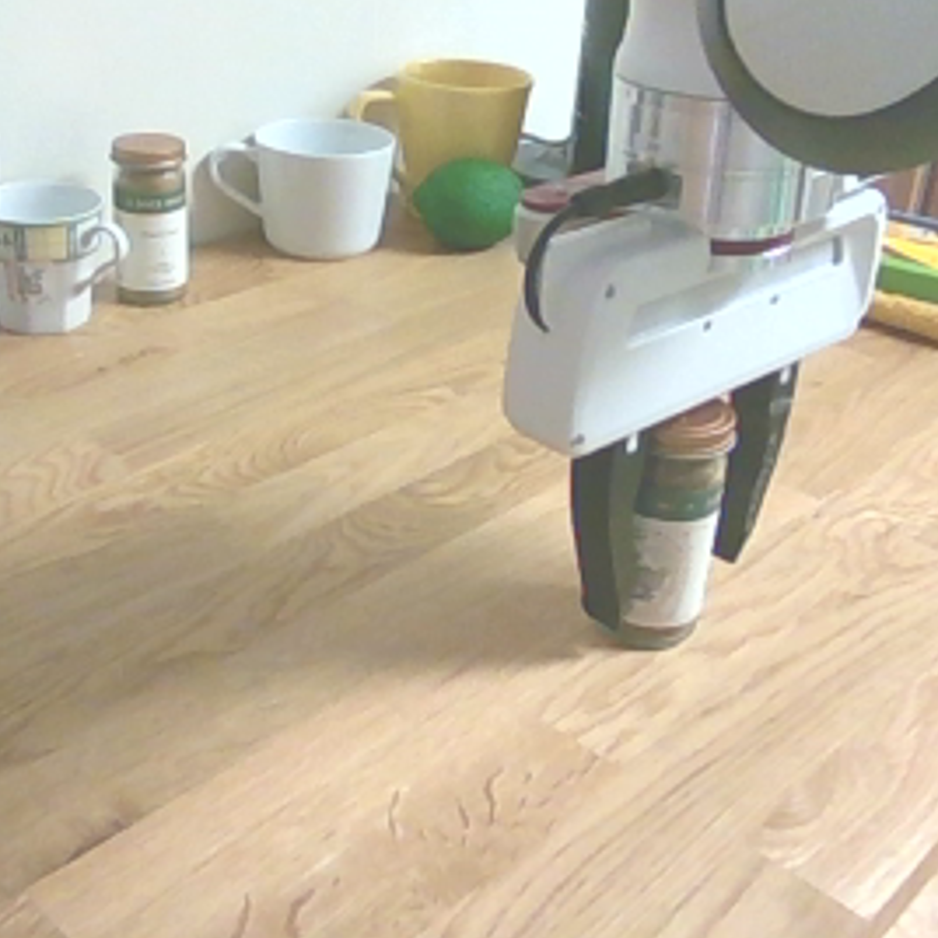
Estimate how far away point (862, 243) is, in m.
0.577
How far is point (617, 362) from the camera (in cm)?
49.4
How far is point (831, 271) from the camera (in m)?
0.570
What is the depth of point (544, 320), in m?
0.486
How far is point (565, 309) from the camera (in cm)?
47.8
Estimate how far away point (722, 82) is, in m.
0.394
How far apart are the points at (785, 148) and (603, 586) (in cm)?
23.3
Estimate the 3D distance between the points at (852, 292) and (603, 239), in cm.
16.4
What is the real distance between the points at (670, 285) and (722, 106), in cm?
6.8
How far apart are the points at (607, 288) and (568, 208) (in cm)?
3.1
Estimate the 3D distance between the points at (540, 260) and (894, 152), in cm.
13.4
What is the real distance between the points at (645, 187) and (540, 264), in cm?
5.4
